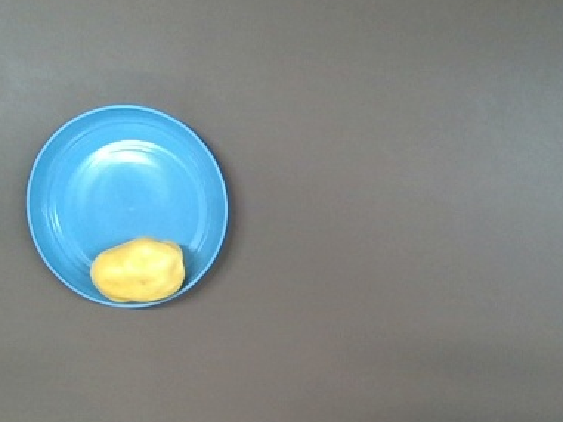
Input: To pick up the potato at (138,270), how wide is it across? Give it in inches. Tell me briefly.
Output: For the potato at (138,270), the width is 2.4 inches.
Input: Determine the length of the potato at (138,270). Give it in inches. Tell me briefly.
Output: Taking its longest dimension, the potato at (138,270) measures about 3.6 inches.
